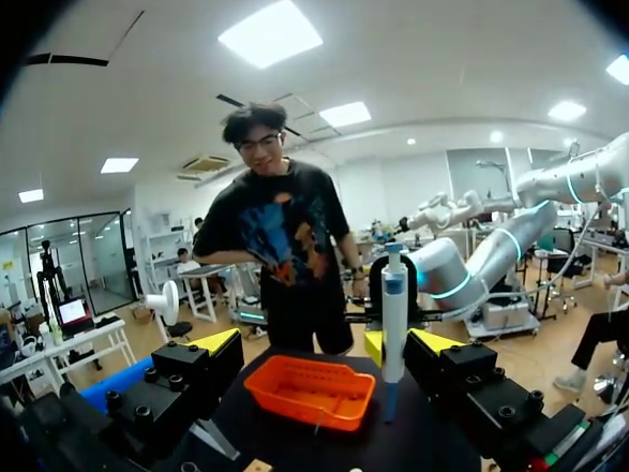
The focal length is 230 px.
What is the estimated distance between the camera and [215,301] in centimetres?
383.6

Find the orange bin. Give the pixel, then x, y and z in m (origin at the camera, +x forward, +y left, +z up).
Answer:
(312, 391), at (0.518, 0.009, -0.421)

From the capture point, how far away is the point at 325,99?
2.35 metres

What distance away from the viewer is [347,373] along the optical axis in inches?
19.05

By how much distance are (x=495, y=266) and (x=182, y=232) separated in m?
5.17

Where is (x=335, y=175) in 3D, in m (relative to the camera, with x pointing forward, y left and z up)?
(5.310, -0.506, 1.454)

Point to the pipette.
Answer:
(394,324)

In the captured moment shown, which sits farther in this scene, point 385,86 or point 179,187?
point 179,187

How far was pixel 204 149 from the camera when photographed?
3.15 metres

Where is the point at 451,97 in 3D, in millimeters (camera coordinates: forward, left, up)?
(2152, -1745, 1845)

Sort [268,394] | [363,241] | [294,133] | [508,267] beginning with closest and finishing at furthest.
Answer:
[508,267] < [268,394] < [294,133] < [363,241]

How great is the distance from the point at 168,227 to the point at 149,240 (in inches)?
21.61

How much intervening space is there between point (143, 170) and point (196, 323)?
277.6cm

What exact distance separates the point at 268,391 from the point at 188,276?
3.00 metres

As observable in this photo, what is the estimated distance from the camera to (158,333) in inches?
99.80

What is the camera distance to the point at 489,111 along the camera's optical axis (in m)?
2.29

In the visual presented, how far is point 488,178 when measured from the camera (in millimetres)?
3903

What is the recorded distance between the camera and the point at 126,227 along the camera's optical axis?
158.57 inches

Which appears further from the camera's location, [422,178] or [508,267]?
[422,178]
